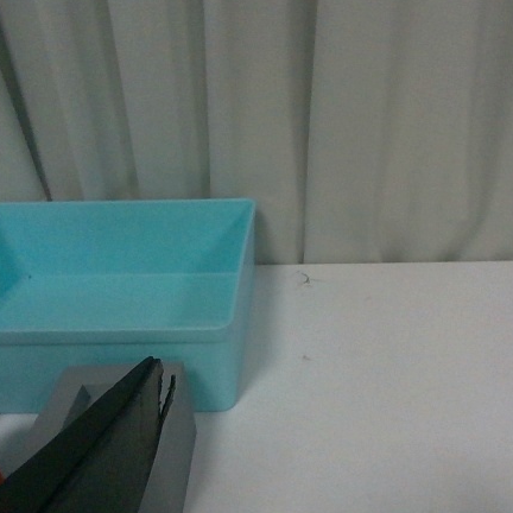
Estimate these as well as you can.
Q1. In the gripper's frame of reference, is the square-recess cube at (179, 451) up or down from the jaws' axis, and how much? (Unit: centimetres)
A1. Go 22.0 centimetres down.

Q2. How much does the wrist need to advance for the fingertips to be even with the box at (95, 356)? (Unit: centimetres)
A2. Around 20.5 centimetres forward.

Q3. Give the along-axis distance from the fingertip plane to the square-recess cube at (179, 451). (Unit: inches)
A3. About 5.7 inches.

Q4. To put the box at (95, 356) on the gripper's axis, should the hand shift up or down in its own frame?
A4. It's down in the gripper's frame.

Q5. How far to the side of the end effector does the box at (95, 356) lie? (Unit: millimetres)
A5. 168 millimetres left or so.

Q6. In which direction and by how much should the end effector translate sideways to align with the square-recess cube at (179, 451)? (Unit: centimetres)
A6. Maybe 9.2 centimetres left.

